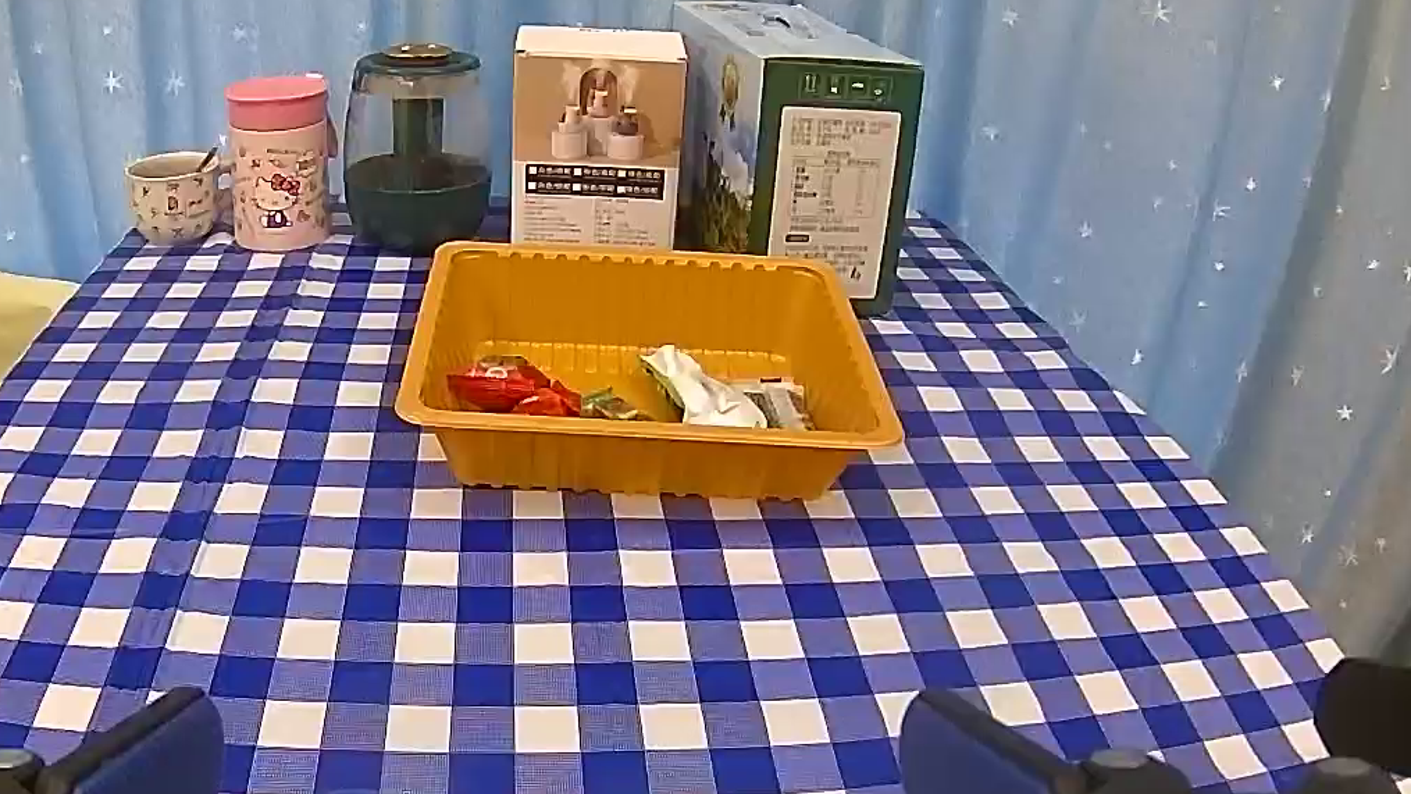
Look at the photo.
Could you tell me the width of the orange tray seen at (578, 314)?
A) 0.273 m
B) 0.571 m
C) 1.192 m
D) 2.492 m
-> A) 0.273 m
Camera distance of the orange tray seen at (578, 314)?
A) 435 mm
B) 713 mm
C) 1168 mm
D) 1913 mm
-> B) 713 mm
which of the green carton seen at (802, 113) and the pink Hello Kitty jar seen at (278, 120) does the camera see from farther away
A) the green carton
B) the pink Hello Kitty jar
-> B) the pink Hello Kitty jar
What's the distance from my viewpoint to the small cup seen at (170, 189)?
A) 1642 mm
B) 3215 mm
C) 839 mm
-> C) 839 mm
